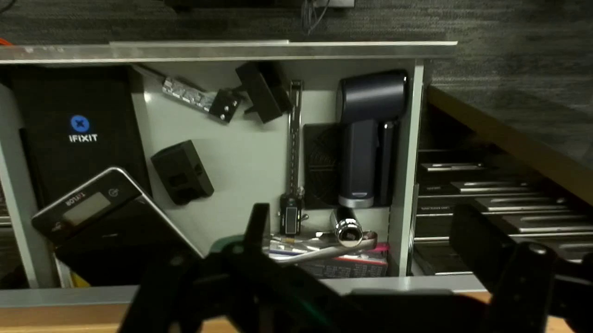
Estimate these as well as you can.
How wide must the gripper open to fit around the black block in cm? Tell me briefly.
5.5 centimeters, roughly.

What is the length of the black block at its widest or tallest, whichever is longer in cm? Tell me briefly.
Roughly 7.9 centimeters.

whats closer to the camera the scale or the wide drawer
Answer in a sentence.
The closer one is the wide drawer.

